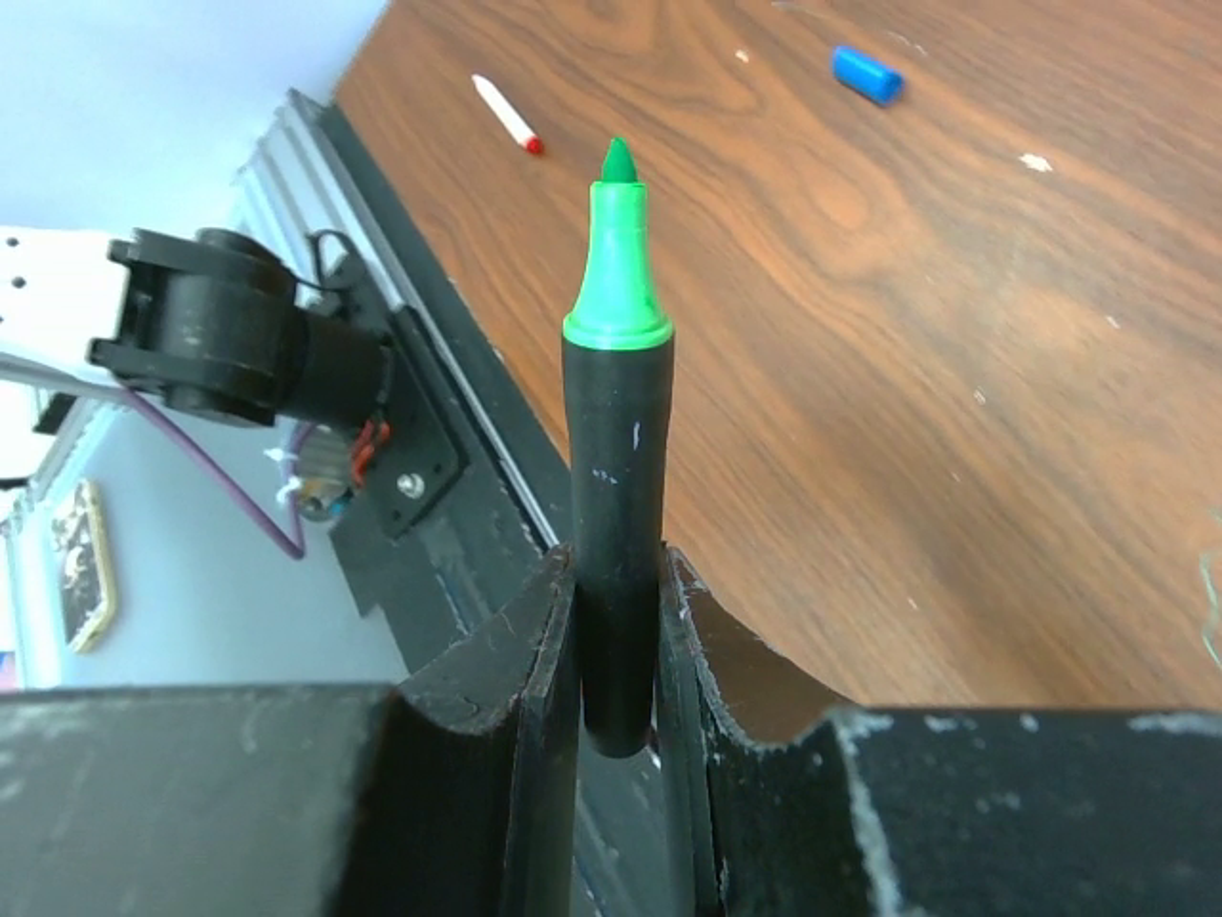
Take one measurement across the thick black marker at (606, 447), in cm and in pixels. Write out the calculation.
Actual size ≈ 1.4 cm
Endpoints: (569, 447), (665, 447)
Size in the image = 665 - 569 = 96 px
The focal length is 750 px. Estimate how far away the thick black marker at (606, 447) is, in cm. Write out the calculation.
Depth = focal length · actual size / size in the image = 750 · 1.4 / 96 = 10.9 cm
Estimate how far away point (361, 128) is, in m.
0.537
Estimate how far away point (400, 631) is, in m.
0.419
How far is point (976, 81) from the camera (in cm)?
28.9
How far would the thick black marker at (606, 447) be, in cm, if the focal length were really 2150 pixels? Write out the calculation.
Depth = focal length · actual size / size in the image = 2150 · 1.4 / 96 = 31.4 cm
